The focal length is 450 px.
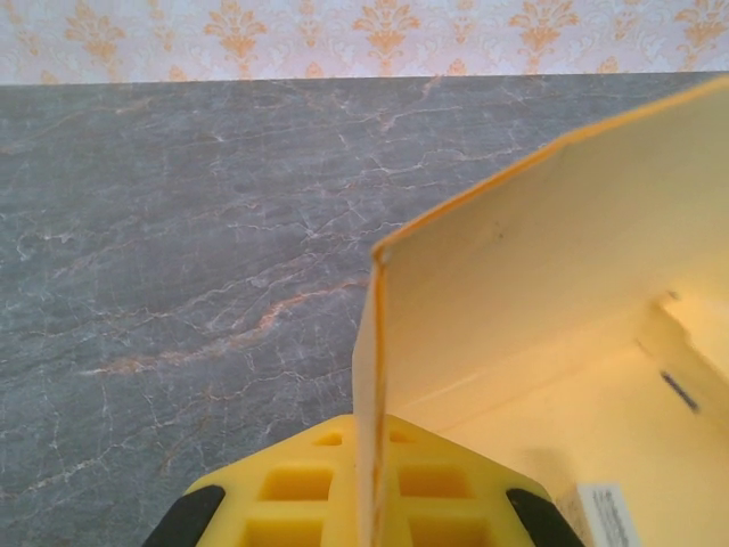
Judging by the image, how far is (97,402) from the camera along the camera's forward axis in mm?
218

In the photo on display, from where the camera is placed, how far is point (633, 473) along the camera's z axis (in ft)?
0.536

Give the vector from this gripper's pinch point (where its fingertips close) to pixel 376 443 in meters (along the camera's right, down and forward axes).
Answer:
(0.002, -0.005, -0.015)

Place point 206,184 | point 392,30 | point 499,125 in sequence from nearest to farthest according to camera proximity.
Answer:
point 206,184 < point 499,125 < point 392,30

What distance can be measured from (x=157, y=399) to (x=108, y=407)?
0.078ft

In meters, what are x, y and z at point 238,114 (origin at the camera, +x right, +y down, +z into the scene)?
(-0.105, -0.140, 0.391)

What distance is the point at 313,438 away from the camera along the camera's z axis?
81 mm

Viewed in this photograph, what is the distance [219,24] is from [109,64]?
5.11 inches

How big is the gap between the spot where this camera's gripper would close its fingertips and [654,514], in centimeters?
13.1

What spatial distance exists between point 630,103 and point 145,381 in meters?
0.415

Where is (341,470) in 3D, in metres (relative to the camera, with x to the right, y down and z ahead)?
(-0.003, 0.031, 0.070)

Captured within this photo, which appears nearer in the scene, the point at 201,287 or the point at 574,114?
the point at 201,287

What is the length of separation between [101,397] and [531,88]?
40.0 cm

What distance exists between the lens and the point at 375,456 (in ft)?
0.243

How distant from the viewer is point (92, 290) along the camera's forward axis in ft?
0.875

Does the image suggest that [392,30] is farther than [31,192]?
Yes

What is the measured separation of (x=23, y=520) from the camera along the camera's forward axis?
186 millimetres

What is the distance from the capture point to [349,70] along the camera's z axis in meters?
0.441

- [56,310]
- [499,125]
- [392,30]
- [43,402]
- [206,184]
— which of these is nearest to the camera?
[43,402]

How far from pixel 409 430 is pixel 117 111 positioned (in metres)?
0.434

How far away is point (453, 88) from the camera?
1.318 ft

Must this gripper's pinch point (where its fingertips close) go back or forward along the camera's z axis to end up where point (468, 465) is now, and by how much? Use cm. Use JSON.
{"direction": "back", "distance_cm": 2.3}

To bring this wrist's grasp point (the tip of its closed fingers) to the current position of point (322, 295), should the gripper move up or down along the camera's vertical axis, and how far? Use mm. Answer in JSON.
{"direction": "up", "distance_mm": 23}

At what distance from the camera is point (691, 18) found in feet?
1.285

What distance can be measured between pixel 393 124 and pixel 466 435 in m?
0.269

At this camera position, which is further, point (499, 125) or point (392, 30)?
point (392, 30)

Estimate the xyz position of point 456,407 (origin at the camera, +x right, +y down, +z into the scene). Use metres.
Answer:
(0.039, 0.053, 0.178)
